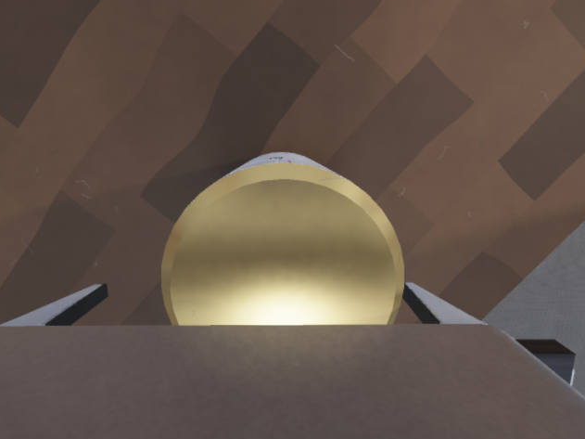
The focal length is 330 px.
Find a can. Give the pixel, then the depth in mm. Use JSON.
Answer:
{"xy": [282, 251], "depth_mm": 93}

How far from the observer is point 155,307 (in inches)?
8.43

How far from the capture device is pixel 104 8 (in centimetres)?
17.4

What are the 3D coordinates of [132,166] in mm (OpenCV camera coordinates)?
(-95, -31, 193)

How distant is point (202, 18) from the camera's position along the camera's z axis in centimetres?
17.7

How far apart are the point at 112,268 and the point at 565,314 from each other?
1333 millimetres

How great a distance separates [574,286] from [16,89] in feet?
4.50

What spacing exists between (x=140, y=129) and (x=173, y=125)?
1.9cm

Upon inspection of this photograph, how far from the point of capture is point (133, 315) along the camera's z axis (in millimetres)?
215

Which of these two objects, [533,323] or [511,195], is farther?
[533,323]

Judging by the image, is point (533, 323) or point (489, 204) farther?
point (533, 323)

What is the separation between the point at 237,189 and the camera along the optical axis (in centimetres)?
8.8

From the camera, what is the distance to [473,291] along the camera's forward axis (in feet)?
0.72

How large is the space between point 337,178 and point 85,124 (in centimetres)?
16.7

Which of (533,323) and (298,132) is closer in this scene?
(298,132)

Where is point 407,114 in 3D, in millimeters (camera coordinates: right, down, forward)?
(67, -61, 192)

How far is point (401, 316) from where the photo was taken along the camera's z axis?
0.730ft

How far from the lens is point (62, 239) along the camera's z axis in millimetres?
201
